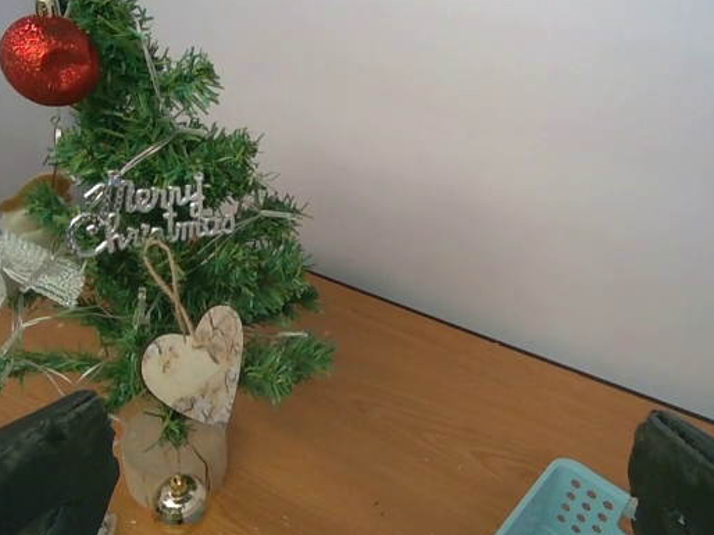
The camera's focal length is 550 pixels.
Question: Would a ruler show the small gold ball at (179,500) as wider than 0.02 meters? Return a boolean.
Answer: true

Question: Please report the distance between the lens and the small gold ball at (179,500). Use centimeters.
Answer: About 35.9 centimeters from the camera.

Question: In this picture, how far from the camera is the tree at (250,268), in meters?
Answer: 0.364 meters, roughly.

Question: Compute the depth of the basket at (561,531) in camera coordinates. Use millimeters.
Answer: I'd estimate 503 millimeters.

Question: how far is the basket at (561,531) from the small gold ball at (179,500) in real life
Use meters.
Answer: Around 0.353 meters.

